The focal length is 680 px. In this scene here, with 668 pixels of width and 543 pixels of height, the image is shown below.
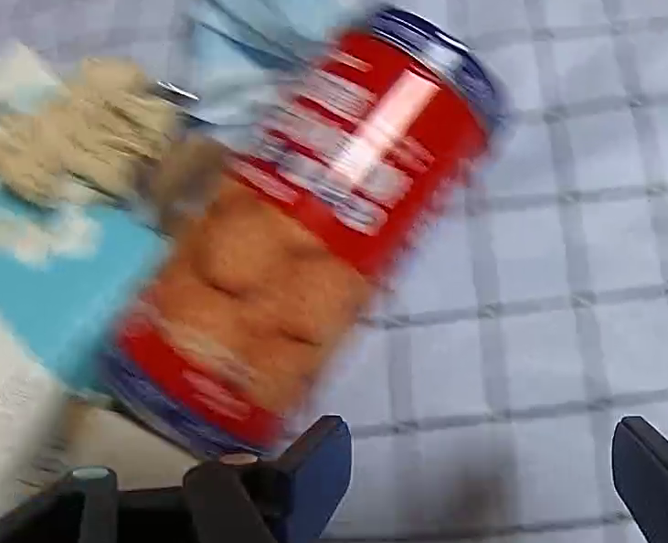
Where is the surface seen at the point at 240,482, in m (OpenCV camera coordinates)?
(-0.016, 0.034, 0.109)

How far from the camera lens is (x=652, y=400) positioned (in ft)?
0.683

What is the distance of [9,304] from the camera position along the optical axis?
233mm

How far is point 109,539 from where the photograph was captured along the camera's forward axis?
8.4 centimetres

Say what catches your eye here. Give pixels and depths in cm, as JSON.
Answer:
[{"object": "can", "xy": [304, 228], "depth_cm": 19.6}]

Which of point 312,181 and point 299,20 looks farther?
point 299,20

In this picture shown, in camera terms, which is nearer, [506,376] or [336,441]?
[336,441]

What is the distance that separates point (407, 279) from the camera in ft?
0.813

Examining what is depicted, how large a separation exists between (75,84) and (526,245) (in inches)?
7.74

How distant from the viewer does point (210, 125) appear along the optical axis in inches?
11.61

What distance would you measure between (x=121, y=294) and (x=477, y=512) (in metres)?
0.141

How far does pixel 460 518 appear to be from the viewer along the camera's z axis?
0.704 feet

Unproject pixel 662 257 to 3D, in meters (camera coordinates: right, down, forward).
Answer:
(0.117, -0.005, 0.225)

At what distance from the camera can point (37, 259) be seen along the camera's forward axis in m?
0.239

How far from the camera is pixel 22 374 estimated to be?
0.223m

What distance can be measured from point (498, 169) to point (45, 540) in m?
0.207

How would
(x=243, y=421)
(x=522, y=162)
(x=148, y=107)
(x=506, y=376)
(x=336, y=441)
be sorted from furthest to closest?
(x=148, y=107) → (x=522, y=162) → (x=506, y=376) → (x=243, y=421) → (x=336, y=441)
